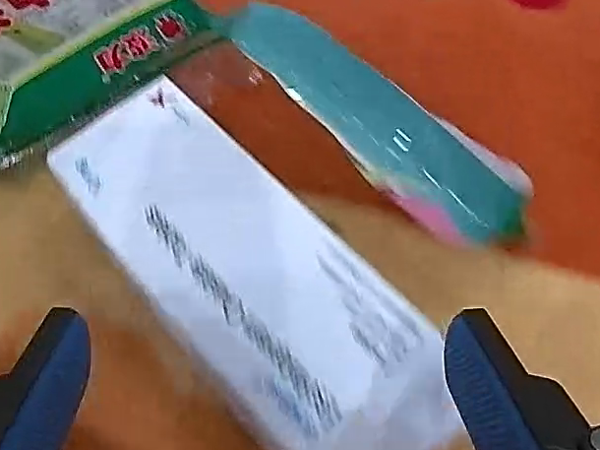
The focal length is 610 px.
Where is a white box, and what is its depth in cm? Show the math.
Position in the image: (254, 292)
Edge pixels: (194, 358), (329, 228)
Size in the image = √((329 - 194)² + (358 - 228)²) = 187 px
Actual size ≈ 4.4 cm
Distance from the camera = focal length × actual size / size in the image = 610 × 4.4 / 187 = 14.4 cm
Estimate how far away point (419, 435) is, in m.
0.118
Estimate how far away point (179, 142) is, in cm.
16.2
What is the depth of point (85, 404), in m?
0.150
